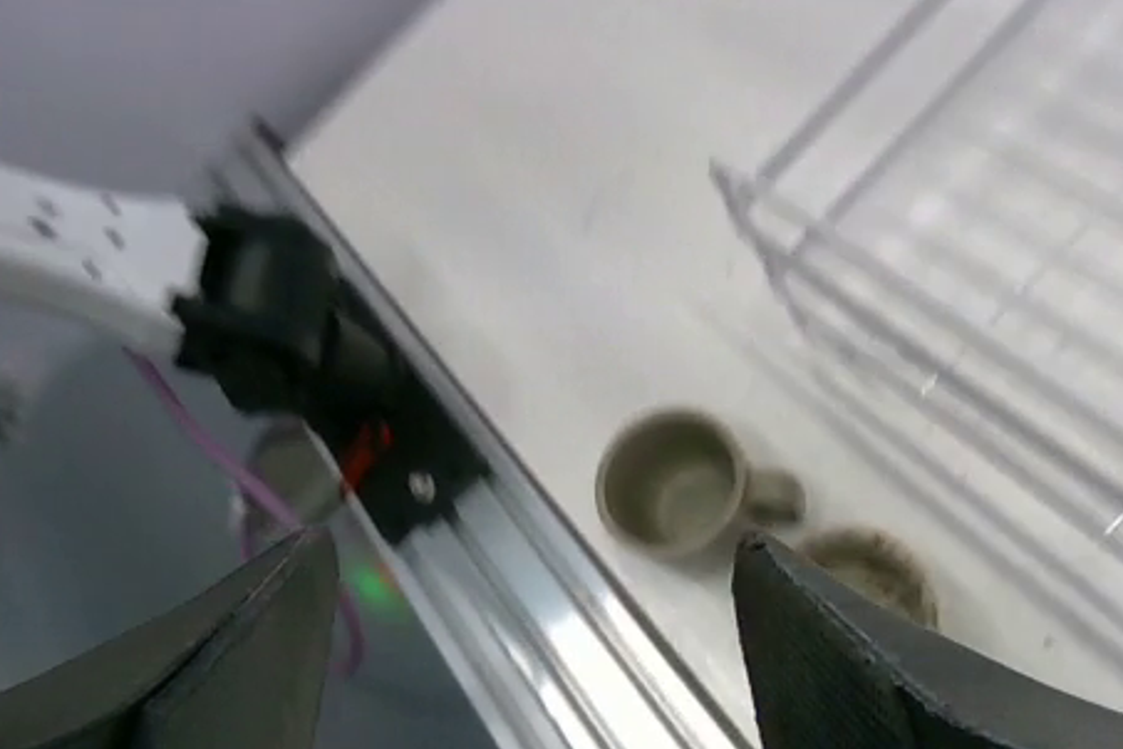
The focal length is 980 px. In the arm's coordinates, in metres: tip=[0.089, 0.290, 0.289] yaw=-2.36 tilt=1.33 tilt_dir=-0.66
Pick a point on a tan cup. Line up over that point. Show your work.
Tan cup: at (680, 489)
Going straight down, the gripper lands at: (882, 729)
Gap right in the image ≈ -0.075 m
Gap up in the image ≈ 0.111 m
Image right, in the arm's axes = (cos(yaw), sin(yaw)) = (cos(-2.36), sin(-2.36)) = (-0.710, -0.704)
Image up, in the arm's axes = (-sin(yaw), cos(yaw)) = (0.704, -0.710)
Move = gap right × image right + gap up × image up = -0.075 × (-0.710, -0.704) + 0.111 × (0.704, -0.710) = (0.131, -0.026) m
Target = tip + move = (0.089, 0.290) + (0.131, -0.026) = (0.220, 0.264) m
Distance to move = √(0.131² + (-0.026)²) = 0.134 m
Lined up already (within 0.02 m)? 0.134 ≥ 0.02, so no
